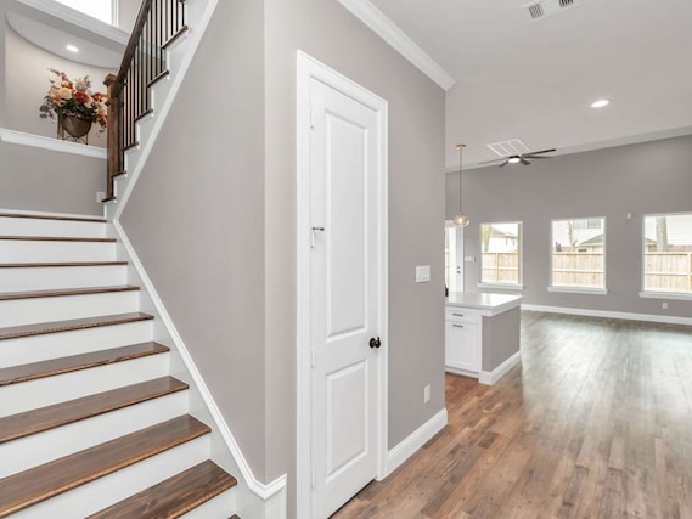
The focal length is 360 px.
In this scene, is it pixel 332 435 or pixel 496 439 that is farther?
pixel 496 439

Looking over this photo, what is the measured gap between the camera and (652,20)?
2340mm

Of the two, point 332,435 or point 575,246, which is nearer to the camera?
point 332,435

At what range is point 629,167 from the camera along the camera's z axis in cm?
713

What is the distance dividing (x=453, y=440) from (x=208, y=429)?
186cm

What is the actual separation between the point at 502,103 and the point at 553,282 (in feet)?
19.0

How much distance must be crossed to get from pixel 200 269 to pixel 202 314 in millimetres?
252

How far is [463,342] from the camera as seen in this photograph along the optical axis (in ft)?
13.4

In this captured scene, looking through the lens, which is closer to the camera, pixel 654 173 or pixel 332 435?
pixel 332 435

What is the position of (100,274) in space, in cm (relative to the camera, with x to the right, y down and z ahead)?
(-177, 11, 263)

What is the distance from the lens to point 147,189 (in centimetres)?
256

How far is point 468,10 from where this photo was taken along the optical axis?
7.30ft

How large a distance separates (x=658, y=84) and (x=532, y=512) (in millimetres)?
3867

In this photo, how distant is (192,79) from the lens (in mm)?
2105

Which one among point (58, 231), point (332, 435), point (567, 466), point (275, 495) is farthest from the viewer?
point (58, 231)

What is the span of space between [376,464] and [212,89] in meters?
2.45

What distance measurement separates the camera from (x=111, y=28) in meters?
4.40

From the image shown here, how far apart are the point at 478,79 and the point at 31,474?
12.9 ft

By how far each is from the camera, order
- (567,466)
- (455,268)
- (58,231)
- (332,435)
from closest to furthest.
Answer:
1. (332,435)
2. (567,466)
3. (58,231)
4. (455,268)

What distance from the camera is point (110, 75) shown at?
321 centimetres

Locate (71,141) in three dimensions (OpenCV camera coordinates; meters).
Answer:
(-3.01, -1.29, 3.99)

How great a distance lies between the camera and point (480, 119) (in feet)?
14.3

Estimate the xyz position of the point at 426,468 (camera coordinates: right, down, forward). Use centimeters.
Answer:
(55, 142, 242)
